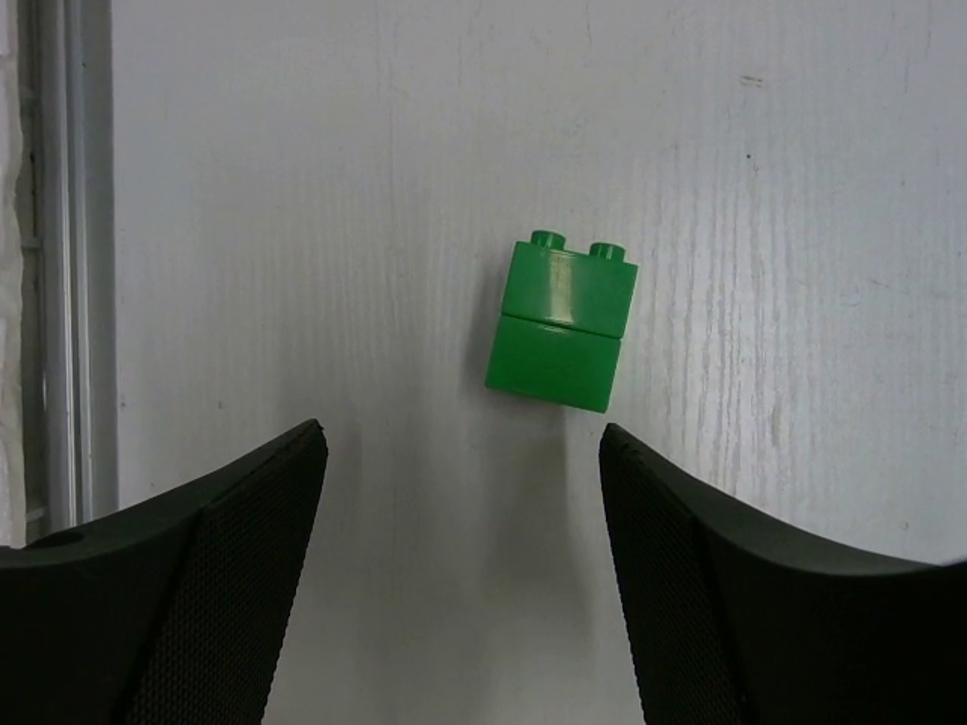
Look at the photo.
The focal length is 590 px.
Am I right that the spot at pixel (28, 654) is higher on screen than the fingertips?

No.

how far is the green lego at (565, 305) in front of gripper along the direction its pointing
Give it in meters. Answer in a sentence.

For the fingertips to be even with the green lego at (565, 305), the arm must advance 0.026 meters.

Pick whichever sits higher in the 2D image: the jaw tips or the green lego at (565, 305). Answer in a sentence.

The green lego at (565, 305) is higher in the 2D image.

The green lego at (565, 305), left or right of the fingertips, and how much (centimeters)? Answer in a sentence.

To be in line with the green lego at (565, 305), the fingertips should slide 2.7 centimeters right.

